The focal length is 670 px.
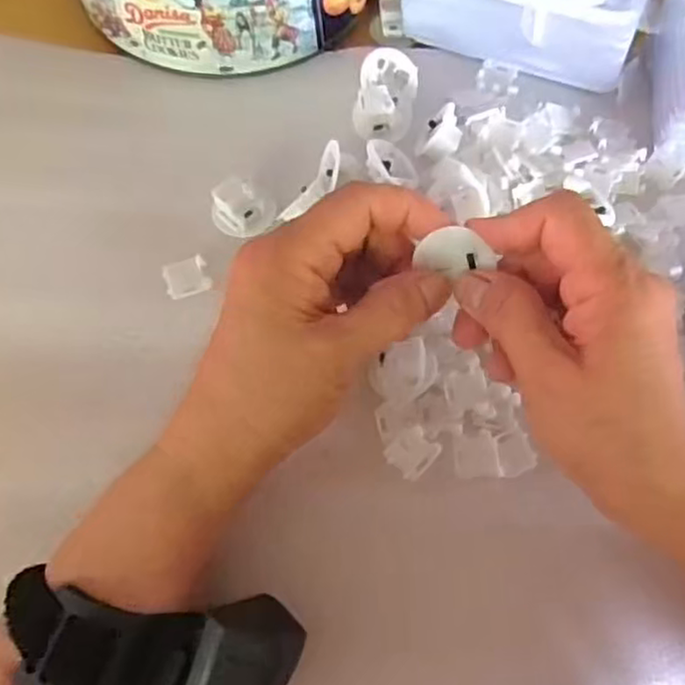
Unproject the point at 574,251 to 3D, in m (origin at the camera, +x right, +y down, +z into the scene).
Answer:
(0.080, -0.031, 0.222)

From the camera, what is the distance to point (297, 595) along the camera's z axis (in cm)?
29.1

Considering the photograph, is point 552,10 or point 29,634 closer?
point 29,634

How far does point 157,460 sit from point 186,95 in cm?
23.3

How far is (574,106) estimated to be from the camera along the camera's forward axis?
14.62 inches

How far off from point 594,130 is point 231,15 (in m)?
0.205

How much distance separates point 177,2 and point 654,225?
0.273m

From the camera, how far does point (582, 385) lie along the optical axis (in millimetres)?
217

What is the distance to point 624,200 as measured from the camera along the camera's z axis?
345 mm

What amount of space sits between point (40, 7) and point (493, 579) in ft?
1.439

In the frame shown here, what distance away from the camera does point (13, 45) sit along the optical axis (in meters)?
0.395

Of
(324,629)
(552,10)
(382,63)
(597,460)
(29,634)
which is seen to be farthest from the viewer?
(382,63)

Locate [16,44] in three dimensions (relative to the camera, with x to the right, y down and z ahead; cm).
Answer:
(-17.3, -16.0, 39.5)

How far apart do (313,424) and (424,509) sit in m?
0.082

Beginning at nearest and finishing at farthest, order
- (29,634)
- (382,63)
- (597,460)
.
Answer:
(597,460)
(29,634)
(382,63)

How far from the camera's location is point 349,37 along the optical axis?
42.2 centimetres

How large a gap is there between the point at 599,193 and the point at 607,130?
45 mm

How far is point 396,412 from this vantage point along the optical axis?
314 mm

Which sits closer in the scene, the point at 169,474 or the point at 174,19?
the point at 169,474

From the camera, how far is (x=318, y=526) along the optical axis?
0.299 m

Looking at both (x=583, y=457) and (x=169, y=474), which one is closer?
(x=583, y=457)

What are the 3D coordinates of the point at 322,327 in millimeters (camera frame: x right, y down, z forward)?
(-6, -5, 239)

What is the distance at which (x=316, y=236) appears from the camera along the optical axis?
24.4 centimetres
